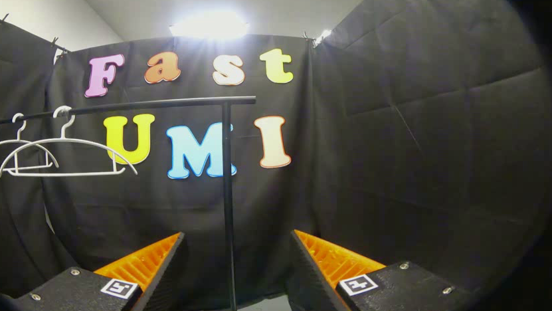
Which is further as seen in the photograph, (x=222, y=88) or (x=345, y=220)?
(x=222, y=88)

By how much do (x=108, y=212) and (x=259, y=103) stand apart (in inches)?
44.86

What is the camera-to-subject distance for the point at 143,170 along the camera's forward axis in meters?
0.982

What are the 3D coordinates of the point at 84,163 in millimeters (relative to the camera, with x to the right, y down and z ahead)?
(-1120, 87, 881)

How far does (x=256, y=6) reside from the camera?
238.8cm

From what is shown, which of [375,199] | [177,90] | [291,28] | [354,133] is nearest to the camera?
[375,199]

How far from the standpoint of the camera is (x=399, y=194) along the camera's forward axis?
0.613 m

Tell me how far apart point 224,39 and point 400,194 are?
134.0 centimetres

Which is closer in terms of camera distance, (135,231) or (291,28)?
(135,231)

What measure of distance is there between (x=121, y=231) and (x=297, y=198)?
3.386ft

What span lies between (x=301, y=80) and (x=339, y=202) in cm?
81.3

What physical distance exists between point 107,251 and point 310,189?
1.289 m

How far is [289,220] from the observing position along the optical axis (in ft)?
3.775

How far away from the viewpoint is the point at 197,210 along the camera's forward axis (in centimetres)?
103.7

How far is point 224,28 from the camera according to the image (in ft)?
9.612

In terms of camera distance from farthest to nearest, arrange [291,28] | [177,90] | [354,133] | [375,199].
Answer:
[291,28], [177,90], [354,133], [375,199]

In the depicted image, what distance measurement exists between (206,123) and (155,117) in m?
0.305

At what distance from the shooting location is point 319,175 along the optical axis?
1138 millimetres

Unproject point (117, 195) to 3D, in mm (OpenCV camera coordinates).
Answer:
(-857, 278, 919)

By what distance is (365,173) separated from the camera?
803 mm

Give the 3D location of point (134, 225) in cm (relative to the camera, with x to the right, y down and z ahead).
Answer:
(-75.6, 46.8, 93.2)

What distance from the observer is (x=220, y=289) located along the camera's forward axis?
1.062 metres

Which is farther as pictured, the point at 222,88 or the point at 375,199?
the point at 222,88
